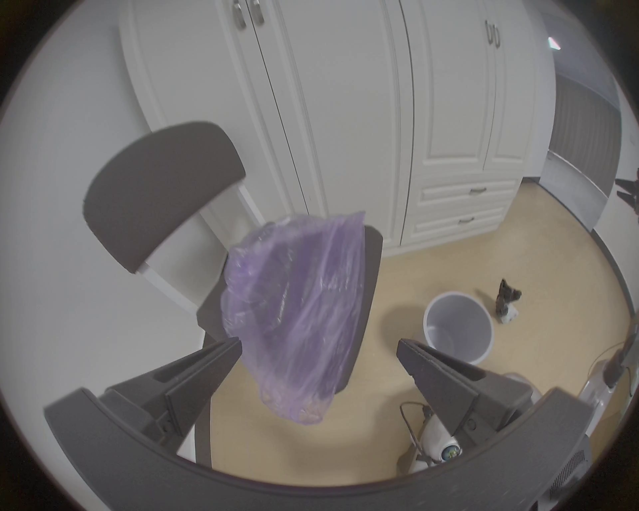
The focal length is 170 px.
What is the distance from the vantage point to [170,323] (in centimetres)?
52.2

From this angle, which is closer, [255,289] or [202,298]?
[255,289]

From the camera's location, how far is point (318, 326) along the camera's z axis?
0.806ft

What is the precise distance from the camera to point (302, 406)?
6.45 inches

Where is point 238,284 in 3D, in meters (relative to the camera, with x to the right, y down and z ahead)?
(-0.133, 0.047, 0.266)

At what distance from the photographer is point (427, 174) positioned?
21.69 inches

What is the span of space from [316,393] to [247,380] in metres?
0.637

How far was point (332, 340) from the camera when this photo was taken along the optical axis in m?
0.221

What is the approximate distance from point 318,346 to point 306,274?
13.2cm

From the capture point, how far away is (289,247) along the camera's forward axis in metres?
0.301

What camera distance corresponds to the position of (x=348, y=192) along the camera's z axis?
1.938 feet

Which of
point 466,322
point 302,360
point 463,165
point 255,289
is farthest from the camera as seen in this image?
point 463,165

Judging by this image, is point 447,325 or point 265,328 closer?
point 265,328

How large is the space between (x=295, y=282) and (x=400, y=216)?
0.606m

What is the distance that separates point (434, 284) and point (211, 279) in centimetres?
114.0

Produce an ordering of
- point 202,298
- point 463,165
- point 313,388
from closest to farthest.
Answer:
point 313,388, point 463,165, point 202,298

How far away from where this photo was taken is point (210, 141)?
1.086 feet

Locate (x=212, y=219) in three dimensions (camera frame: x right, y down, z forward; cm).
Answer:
(-40.9, -14.1, 58.9)

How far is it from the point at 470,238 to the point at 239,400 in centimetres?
147.4

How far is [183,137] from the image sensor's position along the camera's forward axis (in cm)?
27.0

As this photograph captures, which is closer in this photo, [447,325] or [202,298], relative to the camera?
[447,325]

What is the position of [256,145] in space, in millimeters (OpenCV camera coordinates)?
(-184, -327, 437)

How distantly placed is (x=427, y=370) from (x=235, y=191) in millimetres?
559
